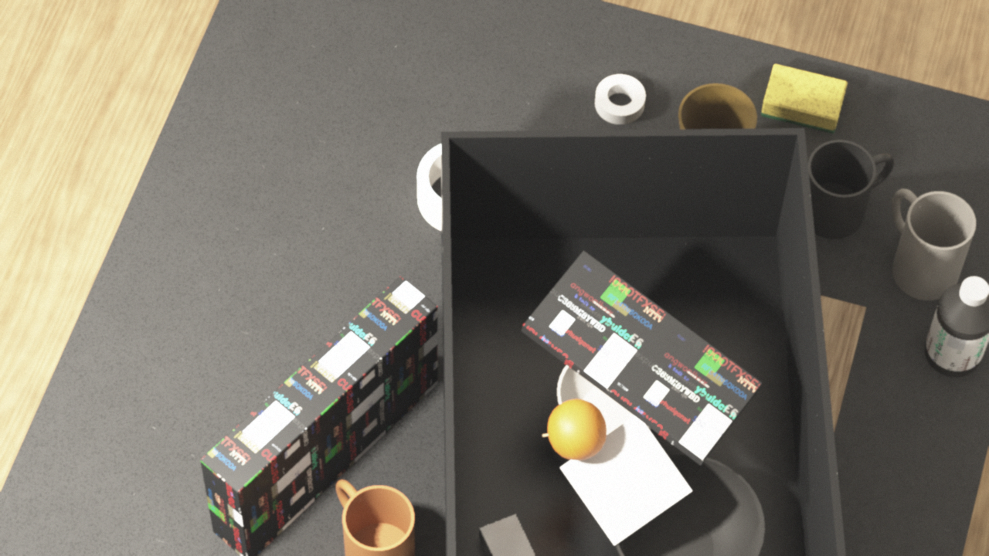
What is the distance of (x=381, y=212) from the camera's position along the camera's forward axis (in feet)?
10.216

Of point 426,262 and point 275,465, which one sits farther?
point 426,262

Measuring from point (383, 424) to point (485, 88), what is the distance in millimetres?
484

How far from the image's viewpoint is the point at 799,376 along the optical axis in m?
2.922

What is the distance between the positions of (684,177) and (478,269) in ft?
0.882

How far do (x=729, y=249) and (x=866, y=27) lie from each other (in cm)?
125.8

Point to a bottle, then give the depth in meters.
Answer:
(960, 329), 2.928 meters

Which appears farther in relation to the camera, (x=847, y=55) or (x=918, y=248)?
(x=847, y=55)

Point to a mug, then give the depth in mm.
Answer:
(931, 242), 3096 mm

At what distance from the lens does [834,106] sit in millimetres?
3161

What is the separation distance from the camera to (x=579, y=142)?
2919 millimetres

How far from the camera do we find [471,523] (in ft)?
9.553

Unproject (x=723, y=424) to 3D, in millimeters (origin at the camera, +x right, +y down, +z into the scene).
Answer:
(244, 156, 2827)

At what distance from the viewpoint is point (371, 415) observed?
289.7 cm

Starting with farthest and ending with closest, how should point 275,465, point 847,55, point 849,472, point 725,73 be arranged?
point 847,55 > point 725,73 > point 849,472 > point 275,465

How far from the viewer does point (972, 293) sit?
2.904 metres

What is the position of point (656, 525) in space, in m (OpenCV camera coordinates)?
(0.178, 0.272, 2.909)

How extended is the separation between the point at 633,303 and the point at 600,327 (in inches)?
1.80

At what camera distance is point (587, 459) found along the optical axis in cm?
284.4
